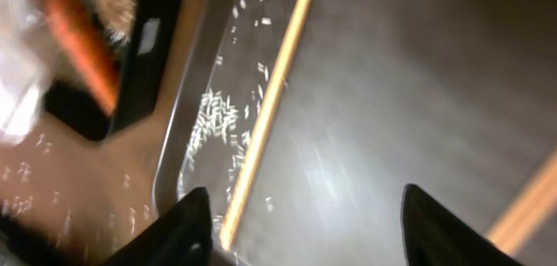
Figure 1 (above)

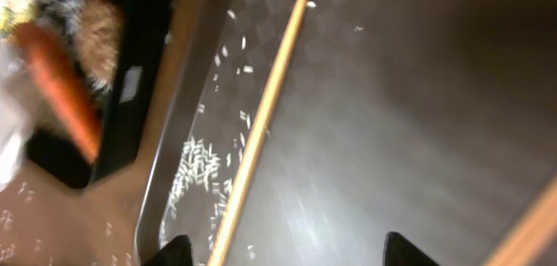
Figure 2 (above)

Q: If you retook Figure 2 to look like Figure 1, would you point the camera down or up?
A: Down
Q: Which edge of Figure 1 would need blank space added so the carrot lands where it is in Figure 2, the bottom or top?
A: Top
